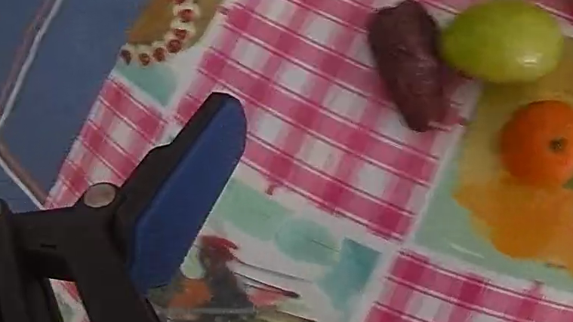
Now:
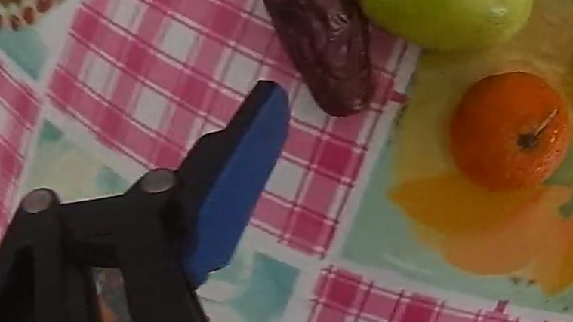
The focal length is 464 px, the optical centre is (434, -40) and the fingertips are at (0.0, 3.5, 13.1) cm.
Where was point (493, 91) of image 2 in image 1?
[531, 113]
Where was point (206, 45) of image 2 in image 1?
[317, 82]
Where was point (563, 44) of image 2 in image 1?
out of view
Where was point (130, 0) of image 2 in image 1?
[254, 47]
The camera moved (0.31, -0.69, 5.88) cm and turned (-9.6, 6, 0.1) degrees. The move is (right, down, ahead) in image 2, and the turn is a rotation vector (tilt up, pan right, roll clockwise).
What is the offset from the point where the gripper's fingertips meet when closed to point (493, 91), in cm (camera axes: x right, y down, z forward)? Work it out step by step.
In image 1: (531, 113)
Lens distortion: too large to triangulate
Depth by eye ≈ 12.4 cm
Right of the camera = (x − centre x) × depth ÷ focal length = (493 − 434) × 12.4 ÷ 464 = 1.6 cm
Down from the camera = (y − centre y) × depth ÷ focal length = (91 − (-40)) × 12.4 ÷ 464 = 3.5 cm
From the fingertips = (right, down, depth) − fingertips = (1.6, 3.5, 12.4) − (0.0, 3.5, 13.1) = (1.6, 0.0, -0.7) cm
Between the fingers? yes
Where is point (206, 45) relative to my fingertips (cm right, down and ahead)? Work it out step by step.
In image 1: (317, 82)
Lens distortion: too large to triangulate
Depth by eye ≈ 14.1 cm
Right of the camera ≈ -7.7 cm
Down from the camera ≈ 2.9 cm
From the fingertips = (right, down, depth) − fingertips = (-7.7, 2.9, 14.1) − (0.0, 3.5, 13.1) = (-7.7, -0.6, 1.0) cm
Between the fingers? no
